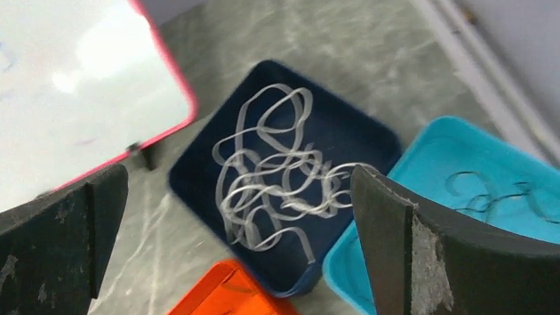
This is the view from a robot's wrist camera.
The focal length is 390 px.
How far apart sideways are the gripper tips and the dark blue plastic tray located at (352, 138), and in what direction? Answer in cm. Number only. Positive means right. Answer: 11.2
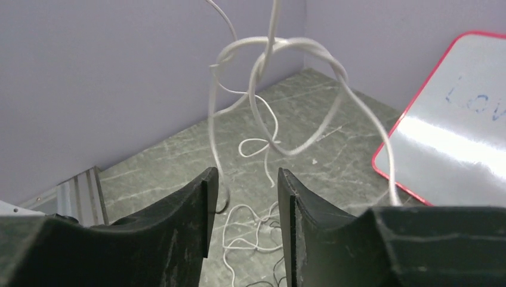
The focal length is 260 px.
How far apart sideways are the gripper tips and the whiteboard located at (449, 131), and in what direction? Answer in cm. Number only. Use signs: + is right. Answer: 33.4
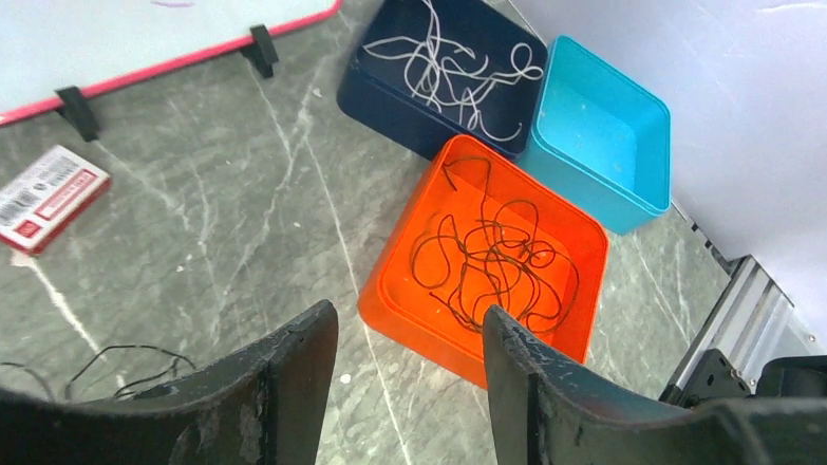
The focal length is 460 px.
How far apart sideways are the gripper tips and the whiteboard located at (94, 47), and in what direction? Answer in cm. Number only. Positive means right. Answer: -23.0
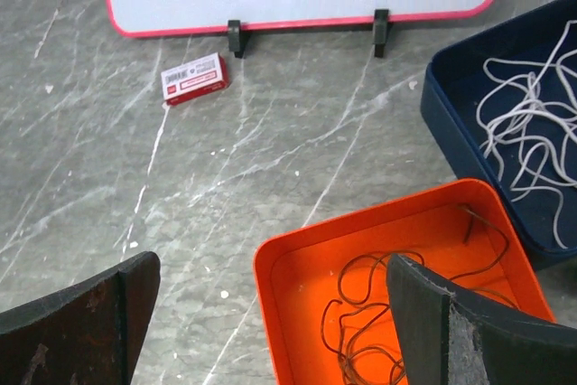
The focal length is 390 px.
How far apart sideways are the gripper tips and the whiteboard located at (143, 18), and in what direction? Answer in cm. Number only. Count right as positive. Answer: -16.3
